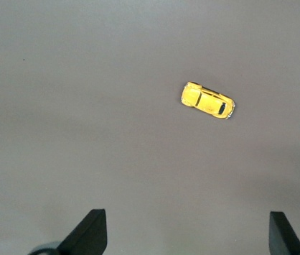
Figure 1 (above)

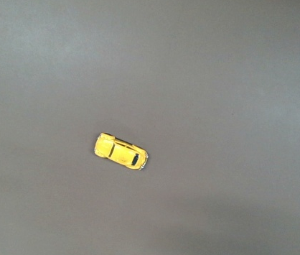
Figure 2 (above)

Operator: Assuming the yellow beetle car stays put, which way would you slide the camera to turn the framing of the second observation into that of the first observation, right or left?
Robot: Left.
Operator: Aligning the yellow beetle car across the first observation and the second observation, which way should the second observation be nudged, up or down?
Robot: Up.
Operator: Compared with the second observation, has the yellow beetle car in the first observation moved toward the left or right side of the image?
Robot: Right.
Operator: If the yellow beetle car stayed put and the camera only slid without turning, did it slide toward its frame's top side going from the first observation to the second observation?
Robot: Yes.
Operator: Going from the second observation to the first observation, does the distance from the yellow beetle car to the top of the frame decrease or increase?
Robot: Decrease.
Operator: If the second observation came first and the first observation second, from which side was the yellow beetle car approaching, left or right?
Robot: Left.
